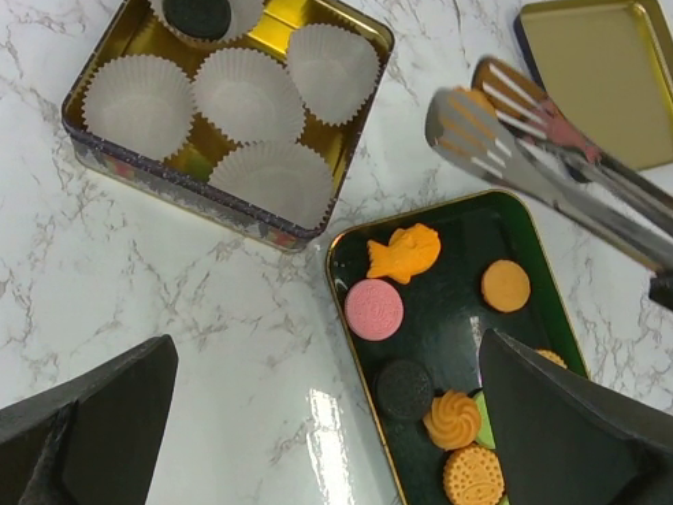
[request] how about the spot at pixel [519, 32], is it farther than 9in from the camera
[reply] yes
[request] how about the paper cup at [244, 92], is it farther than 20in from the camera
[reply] no
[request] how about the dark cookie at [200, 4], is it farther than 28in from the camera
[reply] no
